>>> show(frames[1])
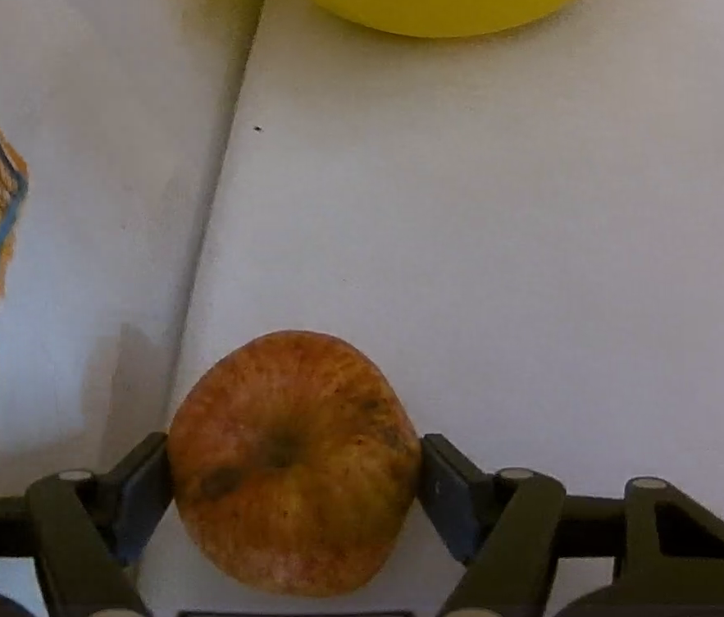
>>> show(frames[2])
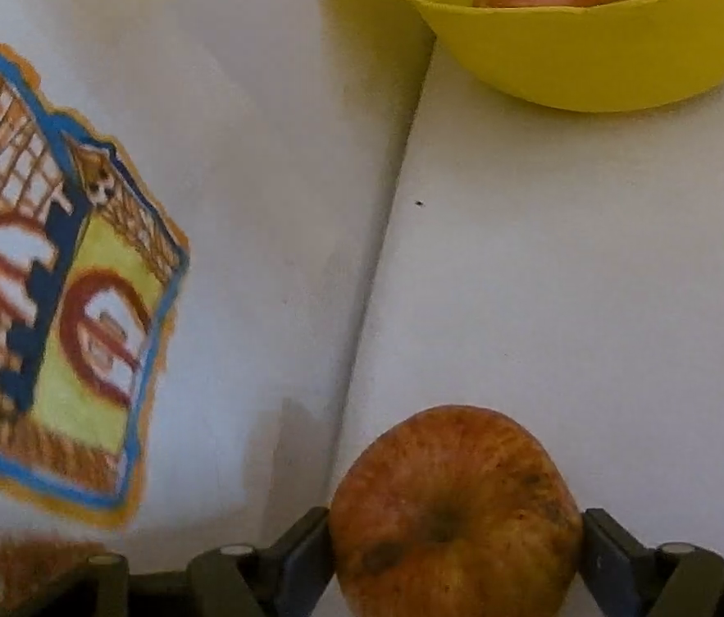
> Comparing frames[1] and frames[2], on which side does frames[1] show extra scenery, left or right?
right
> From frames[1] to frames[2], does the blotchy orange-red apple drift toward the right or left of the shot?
right
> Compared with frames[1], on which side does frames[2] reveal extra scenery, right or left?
left
